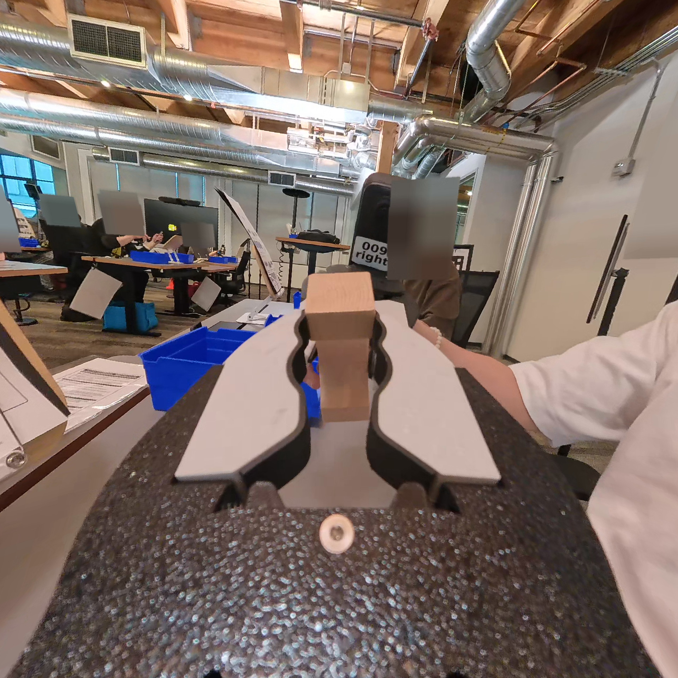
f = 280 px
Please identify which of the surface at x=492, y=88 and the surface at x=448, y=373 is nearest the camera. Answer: Between the surface at x=492, y=88 and the surface at x=448, y=373, the one that comes first in depth is the surface at x=448, y=373.
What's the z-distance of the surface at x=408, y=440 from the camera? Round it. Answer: Measured from the camera, the surface at x=408, y=440 is 0.07 m away.
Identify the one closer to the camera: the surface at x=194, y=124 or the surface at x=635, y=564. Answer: The surface at x=194, y=124 and the surface at x=635, y=564 differ in depth, and the closer of them is the surface at x=635, y=564.
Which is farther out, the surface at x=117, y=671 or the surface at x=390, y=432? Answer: In this photo, of the surface at x=117, y=671 and the surface at x=390, y=432, the more distant one is the surface at x=390, y=432.
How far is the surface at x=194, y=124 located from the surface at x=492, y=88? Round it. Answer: Measured point to point, the surface at x=194, y=124 and the surface at x=492, y=88 are 4.23 m apart.
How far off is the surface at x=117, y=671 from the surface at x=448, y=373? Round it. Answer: The 3D distance between the surface at x=448, y=373 and the surface at x=117, y=671 comes to 0.09 m.
